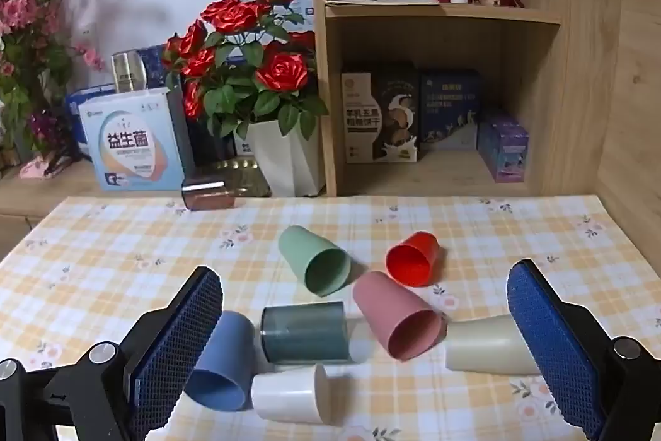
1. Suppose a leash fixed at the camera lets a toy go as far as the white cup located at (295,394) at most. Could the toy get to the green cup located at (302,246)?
no
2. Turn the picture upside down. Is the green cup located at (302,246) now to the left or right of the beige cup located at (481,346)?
right
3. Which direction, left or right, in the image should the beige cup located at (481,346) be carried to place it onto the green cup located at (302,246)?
left
